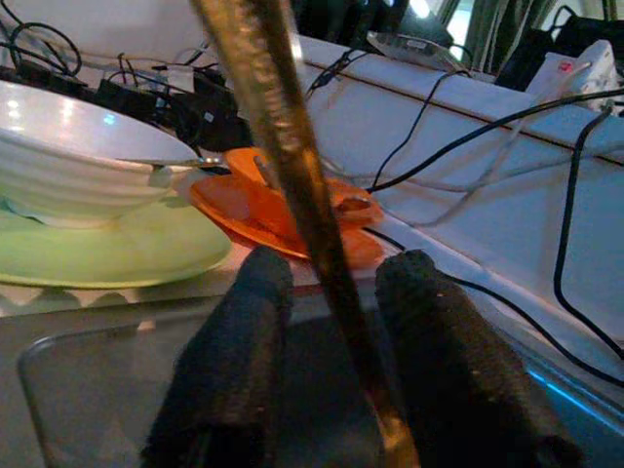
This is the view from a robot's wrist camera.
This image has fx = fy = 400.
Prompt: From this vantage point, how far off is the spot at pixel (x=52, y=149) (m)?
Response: 0.205

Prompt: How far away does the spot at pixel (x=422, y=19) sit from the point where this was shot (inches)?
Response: 25.5

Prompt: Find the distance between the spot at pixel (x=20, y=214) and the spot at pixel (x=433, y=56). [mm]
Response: 444

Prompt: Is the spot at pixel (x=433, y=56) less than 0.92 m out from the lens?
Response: Yes.

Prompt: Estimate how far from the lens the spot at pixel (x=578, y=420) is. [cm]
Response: 33.6

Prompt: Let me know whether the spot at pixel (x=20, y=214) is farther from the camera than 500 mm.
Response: No.

